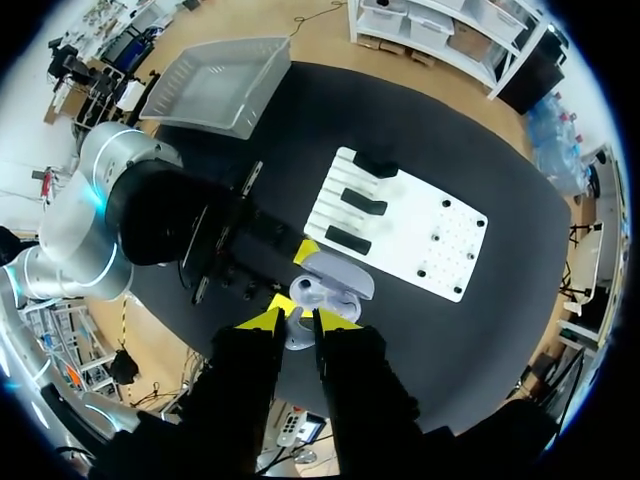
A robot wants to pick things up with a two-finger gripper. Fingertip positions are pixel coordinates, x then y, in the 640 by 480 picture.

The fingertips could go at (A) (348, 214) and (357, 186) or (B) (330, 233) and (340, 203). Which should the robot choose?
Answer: A

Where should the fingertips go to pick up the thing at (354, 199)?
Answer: [[357, 216], [367, 191]]

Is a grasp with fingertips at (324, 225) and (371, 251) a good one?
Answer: Yes

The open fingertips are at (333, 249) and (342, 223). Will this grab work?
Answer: Yes

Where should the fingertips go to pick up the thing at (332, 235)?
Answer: [[341, 253], [352, 227]]

